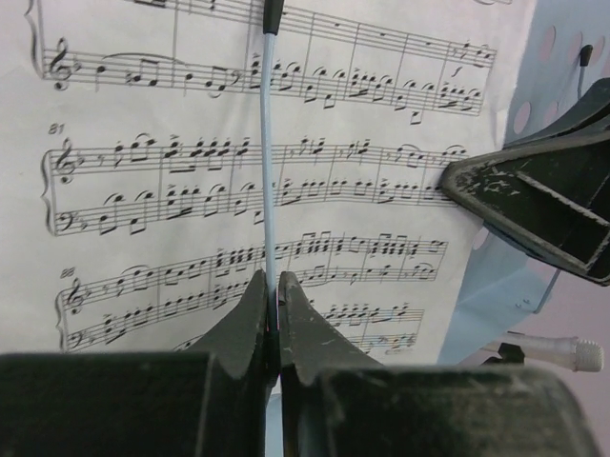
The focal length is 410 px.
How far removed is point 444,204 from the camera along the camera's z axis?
7.76 inches

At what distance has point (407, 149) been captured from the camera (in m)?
0.180

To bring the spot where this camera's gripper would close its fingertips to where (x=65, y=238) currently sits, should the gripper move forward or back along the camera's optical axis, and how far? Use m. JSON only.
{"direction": "back", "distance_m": 0.034}

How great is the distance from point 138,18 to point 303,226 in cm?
9.7

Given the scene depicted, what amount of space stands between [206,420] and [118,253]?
0.109 metres

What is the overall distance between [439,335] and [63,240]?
0.194m

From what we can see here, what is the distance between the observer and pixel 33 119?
0.099m

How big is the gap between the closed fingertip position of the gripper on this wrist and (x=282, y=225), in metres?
0.028

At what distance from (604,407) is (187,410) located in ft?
3.264

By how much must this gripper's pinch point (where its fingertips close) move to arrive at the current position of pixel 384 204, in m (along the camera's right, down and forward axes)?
(0.046, -0.030, 0.037)

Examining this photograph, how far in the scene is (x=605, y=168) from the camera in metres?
0.197

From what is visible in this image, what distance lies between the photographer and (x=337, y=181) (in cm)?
17.1

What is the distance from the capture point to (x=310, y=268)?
18.5 cm

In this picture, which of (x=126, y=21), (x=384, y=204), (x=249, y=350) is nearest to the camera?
(x=249, y=350)

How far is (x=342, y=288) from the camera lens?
0.198 m

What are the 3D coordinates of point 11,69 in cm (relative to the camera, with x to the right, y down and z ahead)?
(-6.9, -3.8, 9.2)

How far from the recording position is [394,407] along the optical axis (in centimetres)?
3.2

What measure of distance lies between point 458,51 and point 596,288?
742 millimetres

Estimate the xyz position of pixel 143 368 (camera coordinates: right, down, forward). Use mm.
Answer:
(-13, 11, 32)

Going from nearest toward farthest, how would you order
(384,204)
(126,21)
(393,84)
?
(126,21)
(393,84)
(384,204)

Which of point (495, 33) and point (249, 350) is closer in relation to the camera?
point (249, 350)

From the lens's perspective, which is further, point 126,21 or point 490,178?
point 490,178

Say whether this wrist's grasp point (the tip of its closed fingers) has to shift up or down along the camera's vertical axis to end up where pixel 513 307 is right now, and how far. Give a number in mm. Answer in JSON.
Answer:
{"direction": "down", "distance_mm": 44}

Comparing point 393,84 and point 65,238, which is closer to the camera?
point 65,238

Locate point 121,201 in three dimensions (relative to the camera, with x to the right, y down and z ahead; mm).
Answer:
(-55, -8, 120)

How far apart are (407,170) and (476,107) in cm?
4.1

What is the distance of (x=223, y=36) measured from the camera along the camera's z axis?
0.398 feet
